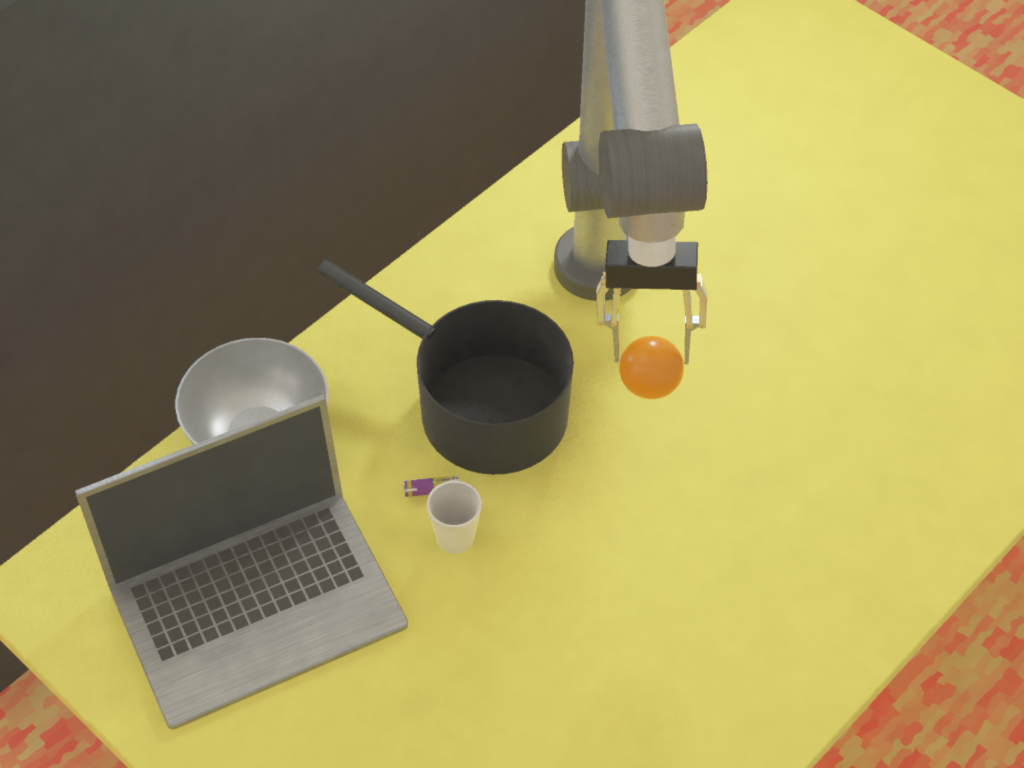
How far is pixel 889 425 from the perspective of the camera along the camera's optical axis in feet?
7.818

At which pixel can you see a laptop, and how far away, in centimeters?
(239,563), 223.6 centimeters

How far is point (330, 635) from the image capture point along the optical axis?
217.8 centimetres

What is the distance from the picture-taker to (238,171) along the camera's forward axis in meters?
2.655

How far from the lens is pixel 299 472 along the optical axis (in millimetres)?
2224

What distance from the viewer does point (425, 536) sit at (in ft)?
7.466

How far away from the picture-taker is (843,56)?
9.170 ft

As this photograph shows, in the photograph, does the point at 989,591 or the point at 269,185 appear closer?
the point at 269,185

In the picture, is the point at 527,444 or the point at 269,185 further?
the point at 269,185

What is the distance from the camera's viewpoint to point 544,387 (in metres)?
2.410

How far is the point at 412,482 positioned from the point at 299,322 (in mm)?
798

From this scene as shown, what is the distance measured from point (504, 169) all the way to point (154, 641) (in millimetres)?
1354

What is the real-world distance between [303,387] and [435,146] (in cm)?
78.5

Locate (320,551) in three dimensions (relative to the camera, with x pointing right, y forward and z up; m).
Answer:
(-0.238, 2.247, -0.208)

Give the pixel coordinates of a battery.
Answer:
(425, 485)

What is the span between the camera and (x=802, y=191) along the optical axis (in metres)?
2.628

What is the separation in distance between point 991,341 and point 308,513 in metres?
0.955

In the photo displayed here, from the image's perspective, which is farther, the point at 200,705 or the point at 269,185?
the point at 269,185

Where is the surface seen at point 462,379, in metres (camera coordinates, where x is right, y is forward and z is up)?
(-0.066, 2.416, 0.006)
